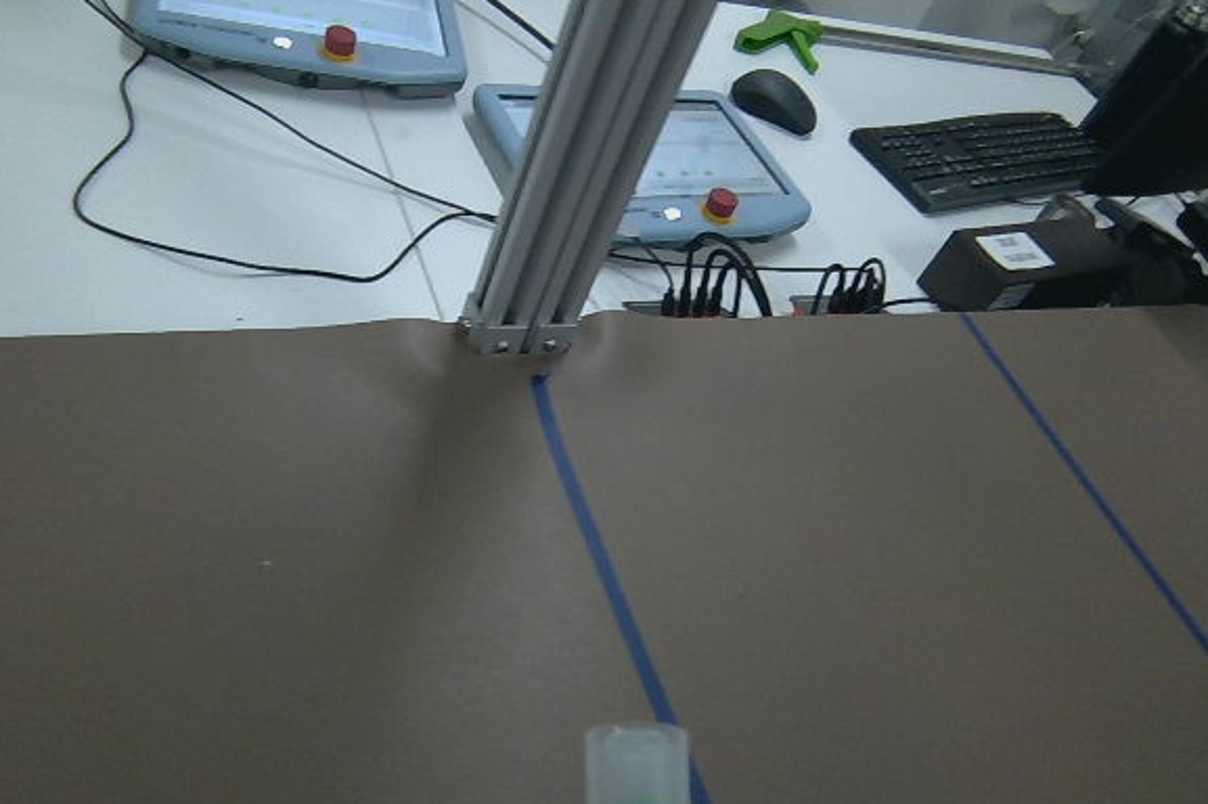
Q: Along whichever side is longest, how long is the mouse in mm? Leave out the unit.
A: 104
Q: What does the mouse measure across in mm? Leave out the unit.
A: 62
Q: Quick check: how far is the keyboard at pixel (982, 155) from the aluminium post at pixel (593, 147) in mm? Leave out the unit.
A: 898
Q: Which one is farther, camera-wise: the mouse or the aluminium post?
A: mouse
